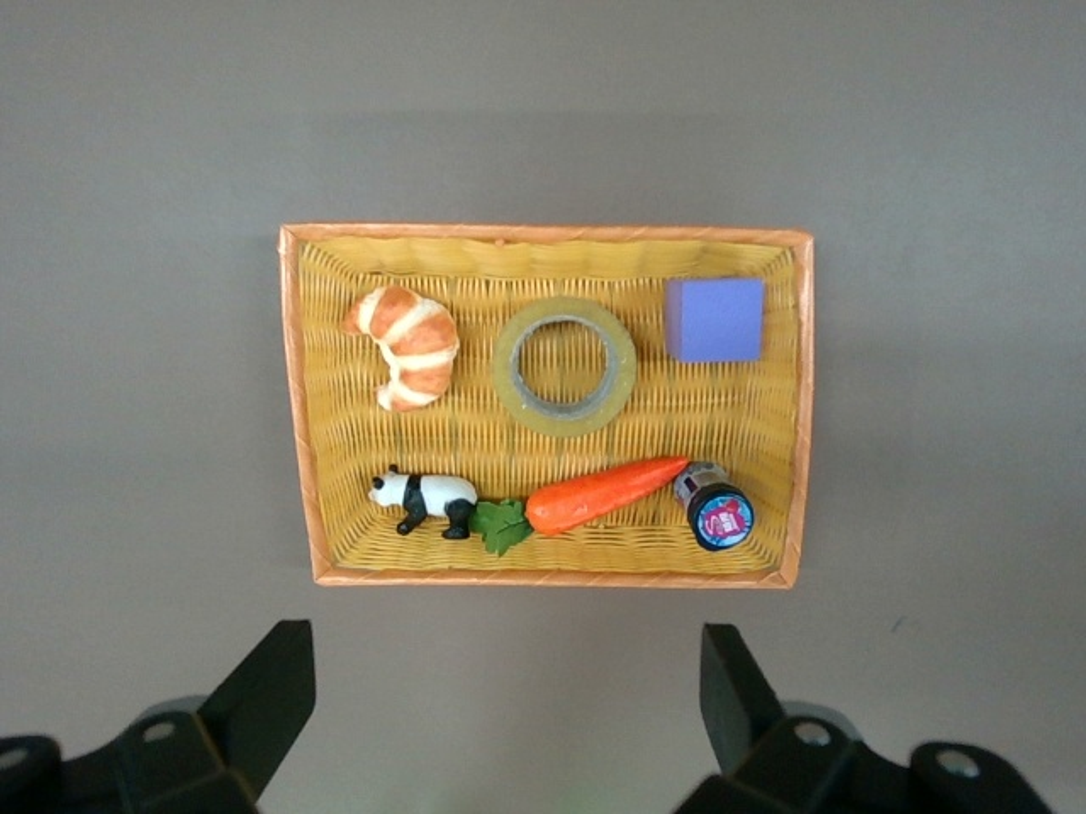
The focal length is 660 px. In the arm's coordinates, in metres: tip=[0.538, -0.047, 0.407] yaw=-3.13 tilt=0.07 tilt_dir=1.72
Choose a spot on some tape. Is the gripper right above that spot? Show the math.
Tape: at (545, 416)
Spot straight below the gripper: (531, 420)
Error right in the image ≈ 0.011 m
Error up in the image ≈ 0.004 m
Image right, in the arm's axes = (cos(yaw), sin(yaw)) = (cos(-3.13), sin(-3.13)) = (-1.000, -0.012)
Image up, in the arm's axes = (-sin(yaw), cos(yaw)) = (0.012, -1.000)
Move = error right · image right + error up · image up = 0.011 · (-1.000, -0.012) + 0.004 · (0.012, -1.000) = (-0.011, -0.004) m
New position = tip + move = (0.538, -0.047) + (-0.011, -0.004) = (0.527, -0.051) m
Distance to move = √((-0.011)² + (-0.004)²) = 0.012 m
Lined up (within 0.02 m)? 0.012 < 0.02, so yes
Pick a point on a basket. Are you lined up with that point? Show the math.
Basket: at (737, 414)
Spot straight below the gripper: (531, 420)
Error right in the image ≈ 0.176 m
Error up in the image ≈ -0.005 m
Image right, in the arm's axes = (cos(yaw), sin(yaw)) = (cos(-3.13), sin(-3.13)) = (-1.000, -0.012)
Image up, in the arm's axes = (-sin(yaw), cos(yaw)) = (0.012, -1.000)
Move = error right · image right + error up · image up = 0.176 · (-1.000, -0.012) + (-0.005) · (0.012, -1.000) = (-0.176, 0.003) m
New position = tip + move = (0.538, -0.047) + (-0.176, 0.003) = (0.362, -0.044) m
Distance to move = √((-0.176)² + 0.003²) = 0.176 m
Lined up (within 0.02 m)? 0.176 ≥ 0.02, so no
